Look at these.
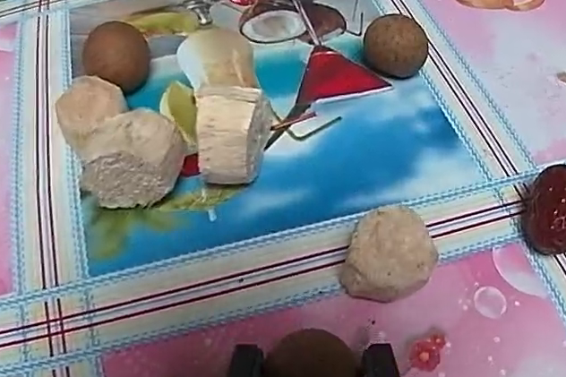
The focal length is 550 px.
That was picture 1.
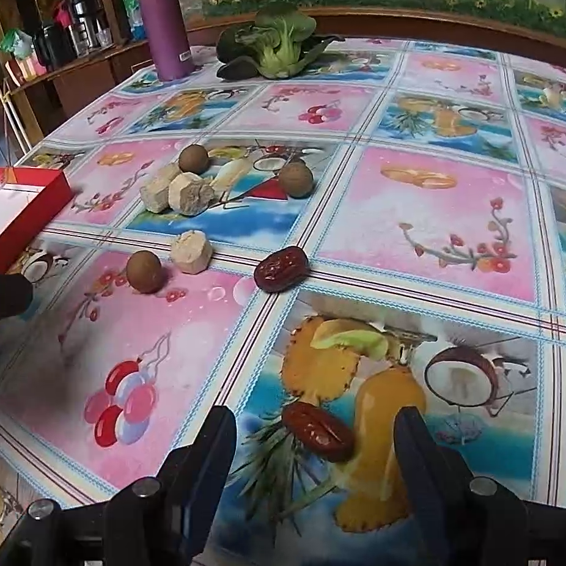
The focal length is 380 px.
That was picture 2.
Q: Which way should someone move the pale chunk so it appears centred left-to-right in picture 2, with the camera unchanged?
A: Right
